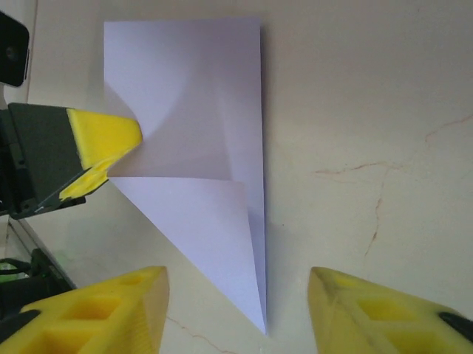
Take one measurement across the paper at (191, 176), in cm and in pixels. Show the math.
Actual size ≈ 9.5 cm
Endpoints: (110, 178), (262, 175)
Size in pixels = √((262 - 110)² + (178 - 175)²) = 152 px
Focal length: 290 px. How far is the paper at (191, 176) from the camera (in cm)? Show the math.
Distance = focal length · actual size / size in pixels = 290 · 9.5 / 152 = 18.1 cm
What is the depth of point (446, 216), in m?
0.12
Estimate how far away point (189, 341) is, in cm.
22.7
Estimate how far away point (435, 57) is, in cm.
12.6
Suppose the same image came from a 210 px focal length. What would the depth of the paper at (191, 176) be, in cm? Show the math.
Distance = focal length · actual size / size in pixels = 210 · 9.5 / 152 = 13.1 cm
